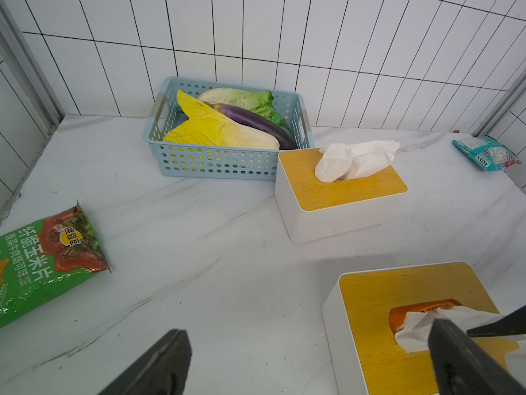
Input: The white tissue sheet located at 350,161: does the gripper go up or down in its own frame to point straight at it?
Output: down
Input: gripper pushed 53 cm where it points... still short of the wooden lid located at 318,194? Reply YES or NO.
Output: NO
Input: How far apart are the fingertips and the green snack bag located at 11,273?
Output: roughly 38.5 cm
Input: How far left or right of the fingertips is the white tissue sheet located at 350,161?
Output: 8.4 cm right
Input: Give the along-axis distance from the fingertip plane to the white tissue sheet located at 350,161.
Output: roughly 29.7 cm
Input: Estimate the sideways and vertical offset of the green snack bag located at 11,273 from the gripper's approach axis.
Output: 33.2 cm left and 11.5 cm down
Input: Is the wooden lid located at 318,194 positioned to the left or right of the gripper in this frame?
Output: right
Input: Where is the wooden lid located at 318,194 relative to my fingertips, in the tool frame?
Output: 3.6 cm right, 8.0 cm down and 28.1 cm forward
